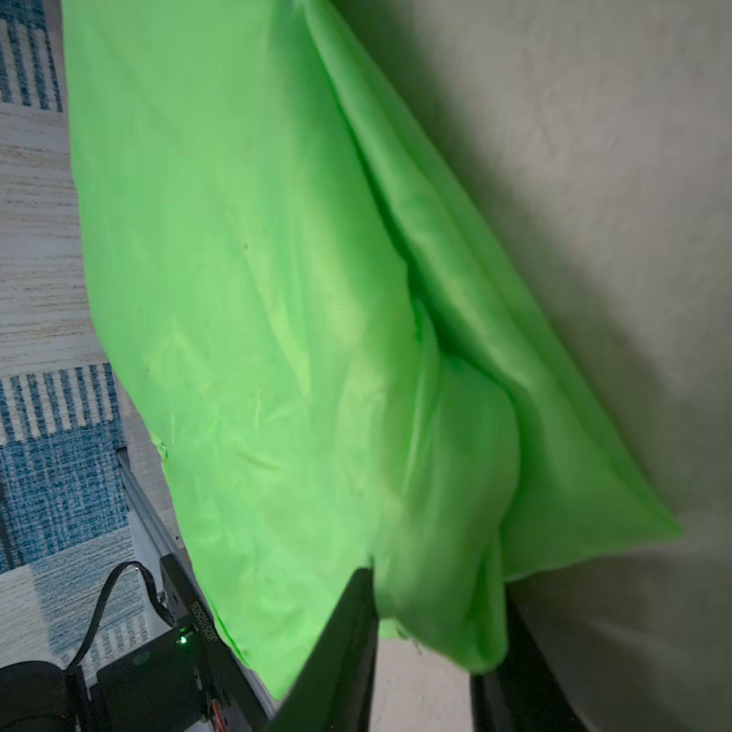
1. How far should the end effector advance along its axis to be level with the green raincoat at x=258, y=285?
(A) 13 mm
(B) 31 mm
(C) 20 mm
B
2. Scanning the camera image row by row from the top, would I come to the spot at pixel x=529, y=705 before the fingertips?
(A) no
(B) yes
A
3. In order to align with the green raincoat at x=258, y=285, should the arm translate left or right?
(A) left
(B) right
A
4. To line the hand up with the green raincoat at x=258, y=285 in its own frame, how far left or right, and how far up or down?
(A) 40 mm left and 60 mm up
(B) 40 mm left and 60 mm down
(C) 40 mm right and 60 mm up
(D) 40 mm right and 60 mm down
A
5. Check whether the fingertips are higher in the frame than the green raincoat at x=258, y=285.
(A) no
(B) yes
A
